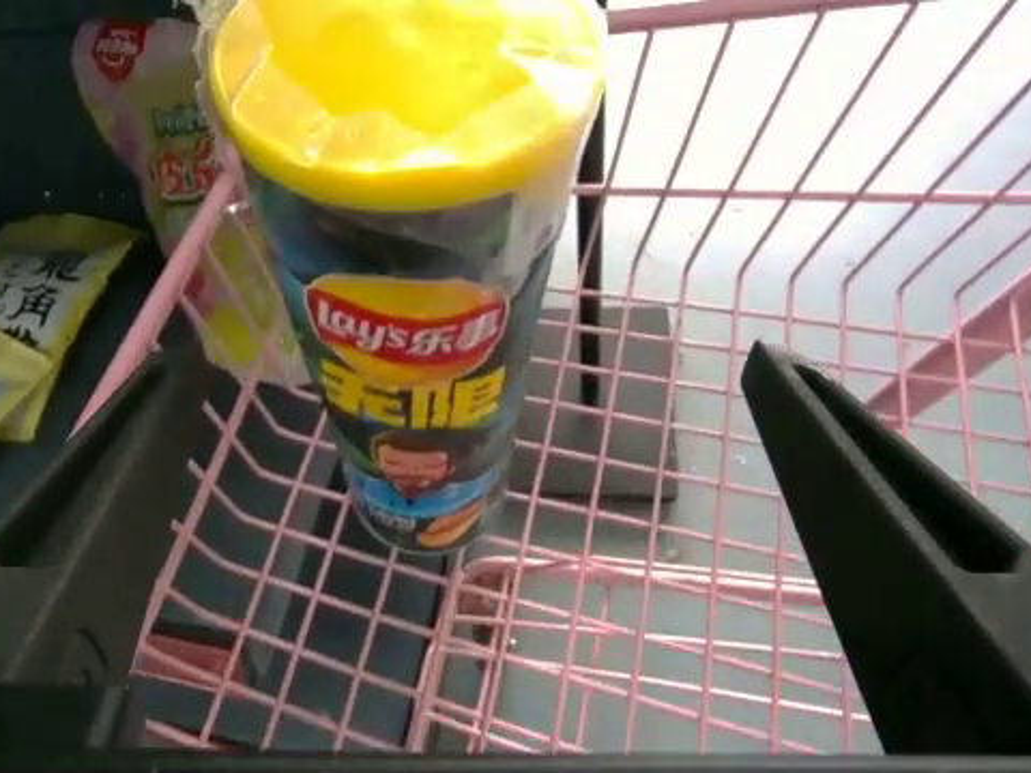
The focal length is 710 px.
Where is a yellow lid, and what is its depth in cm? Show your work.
Position in the image: (404, 106)
Edge pixels: (218, 105), (596, 105)
Apparent size = 596 - 218 = 378 px
Actual size ≈ 6.0 cm
Depth = focal length × actual size / apparent size = 710 × 6.0 / 378 = 11.3 cm
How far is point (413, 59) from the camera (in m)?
0.112
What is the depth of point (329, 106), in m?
0.110
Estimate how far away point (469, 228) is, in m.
0.119
